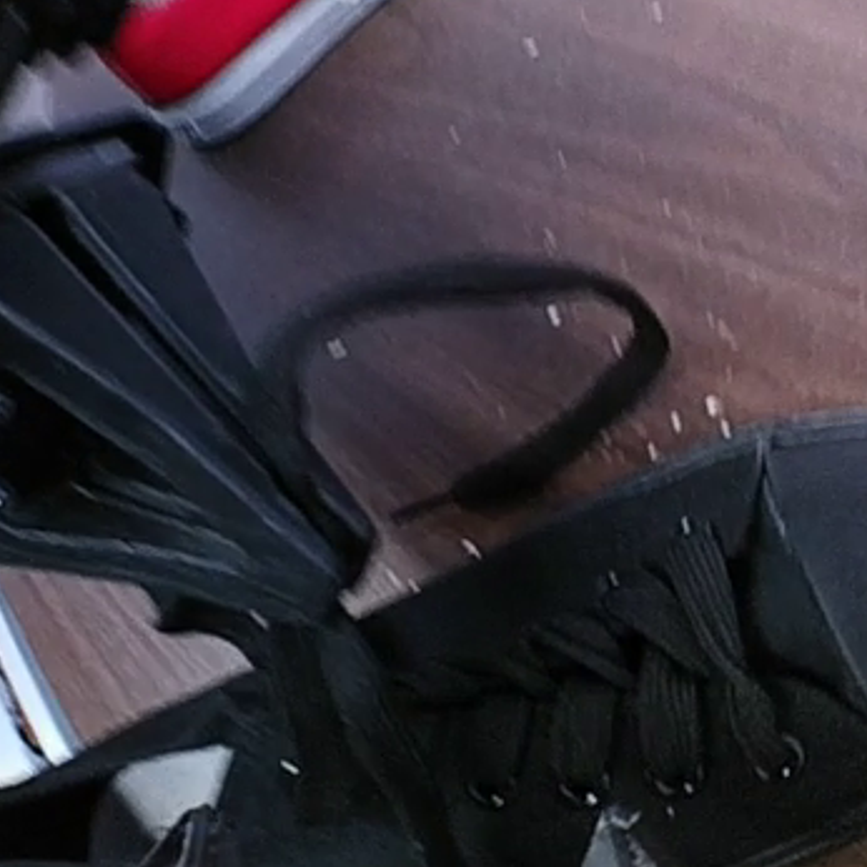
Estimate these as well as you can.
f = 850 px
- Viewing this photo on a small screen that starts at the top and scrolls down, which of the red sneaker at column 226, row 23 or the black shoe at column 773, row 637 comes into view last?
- the black shoe
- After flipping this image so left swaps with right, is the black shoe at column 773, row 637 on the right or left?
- left
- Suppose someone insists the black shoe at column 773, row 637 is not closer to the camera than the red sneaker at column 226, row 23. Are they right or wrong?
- wrong
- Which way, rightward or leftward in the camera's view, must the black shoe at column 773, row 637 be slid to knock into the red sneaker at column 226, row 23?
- leftward
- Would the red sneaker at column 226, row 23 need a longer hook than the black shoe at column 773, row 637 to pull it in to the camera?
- yes
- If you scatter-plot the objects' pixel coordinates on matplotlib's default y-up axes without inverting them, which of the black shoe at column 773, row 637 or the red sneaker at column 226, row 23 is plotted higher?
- the black shoe
